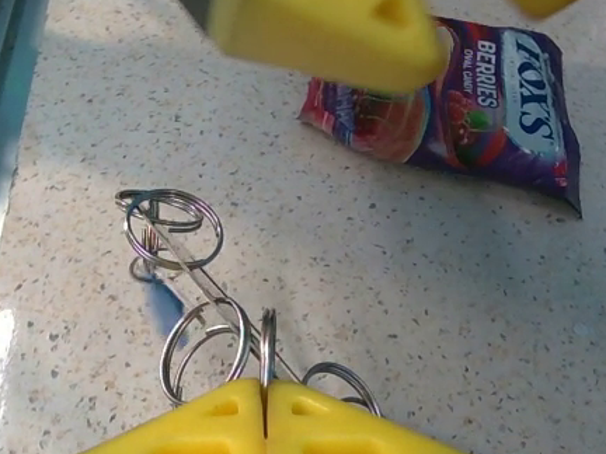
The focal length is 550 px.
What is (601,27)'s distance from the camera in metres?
0.417

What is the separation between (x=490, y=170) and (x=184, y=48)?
0.201 metres

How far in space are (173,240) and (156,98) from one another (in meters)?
0.100

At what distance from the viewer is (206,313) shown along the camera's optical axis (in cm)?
25.4

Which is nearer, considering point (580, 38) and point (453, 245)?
point (453, 245)

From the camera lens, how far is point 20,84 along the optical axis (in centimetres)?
31.7

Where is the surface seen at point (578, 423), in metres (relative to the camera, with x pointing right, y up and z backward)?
(0.121, -0.087, -0.254)

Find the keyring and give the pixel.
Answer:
[204,318]

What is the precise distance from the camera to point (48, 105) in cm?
30.5

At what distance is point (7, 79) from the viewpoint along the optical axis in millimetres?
321

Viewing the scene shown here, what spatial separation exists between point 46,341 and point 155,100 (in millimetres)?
153

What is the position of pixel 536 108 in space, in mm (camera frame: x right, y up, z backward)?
(130, 67, -315)

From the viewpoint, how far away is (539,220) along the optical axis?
1.020 ft

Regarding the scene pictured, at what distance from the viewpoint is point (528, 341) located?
27.1 cm

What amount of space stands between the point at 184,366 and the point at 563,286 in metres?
0.193

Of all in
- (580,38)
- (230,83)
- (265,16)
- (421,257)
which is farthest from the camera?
(580,38)

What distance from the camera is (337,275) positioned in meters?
0.275

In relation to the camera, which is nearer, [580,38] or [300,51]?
[300,51]
